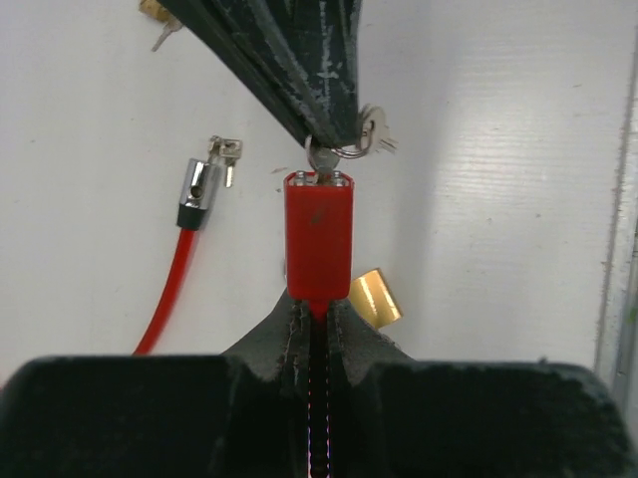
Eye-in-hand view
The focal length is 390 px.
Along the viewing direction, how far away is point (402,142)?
The camera is 28.5 centimetres from point (402,142).

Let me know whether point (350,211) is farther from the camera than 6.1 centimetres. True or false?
true

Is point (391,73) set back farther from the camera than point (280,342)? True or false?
true

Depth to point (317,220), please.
Roughly 9.9 centimetres from the viewpoint.

